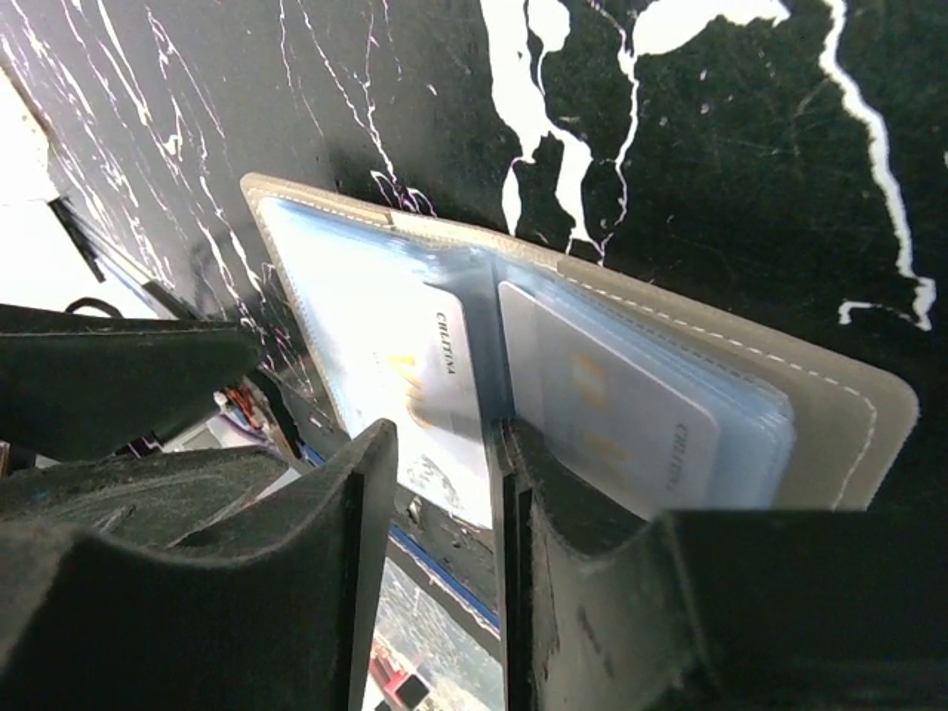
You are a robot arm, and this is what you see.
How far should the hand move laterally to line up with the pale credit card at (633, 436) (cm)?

right: 3.6 centimeters

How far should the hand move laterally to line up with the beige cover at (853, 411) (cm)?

right: 6.1 centimeters

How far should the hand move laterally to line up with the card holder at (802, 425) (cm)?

right: 5.7 centimeters

